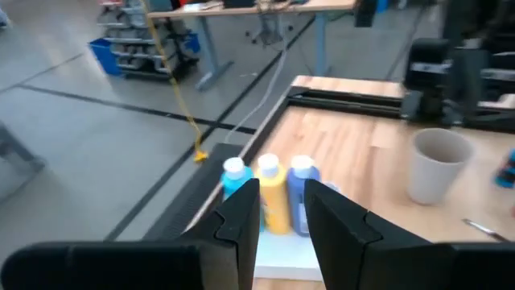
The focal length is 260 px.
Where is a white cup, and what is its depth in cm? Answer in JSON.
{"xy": [442, 149], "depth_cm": 43.7}
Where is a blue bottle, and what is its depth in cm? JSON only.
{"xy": [302, 171], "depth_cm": 35.9}
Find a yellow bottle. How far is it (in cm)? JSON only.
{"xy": [270, 173], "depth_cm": 37.6}
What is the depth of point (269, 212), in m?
0.421
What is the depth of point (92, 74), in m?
3.429
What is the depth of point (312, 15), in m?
3.906
